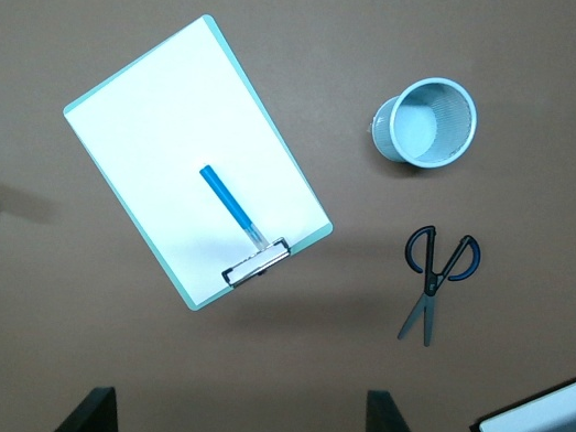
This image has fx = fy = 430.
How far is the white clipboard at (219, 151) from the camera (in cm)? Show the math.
Physical size ~ 22.0 cm
Endpoints: (125, 209), (271, 121)
Apparent size = sqrt((271 - 125)**2 + (209 - 121)**2) = 170 px
Depth = focal length * physical size / apparent size = 430 * 22.0 / 170 = 55.6 cm
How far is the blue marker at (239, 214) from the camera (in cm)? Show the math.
Physical size ~ 12.9 cm
Endpoints: (203, 167), (265, 248)
Apparent size = sqrt((265 - 203)**2 + (248 - 167)**2) = 102 px
Depth = focal length * physical size / apparent size = 430 * 12.9 / 102 = 54.4 cm
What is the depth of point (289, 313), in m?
0.577
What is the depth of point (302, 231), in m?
0.555
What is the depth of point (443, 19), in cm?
50.8
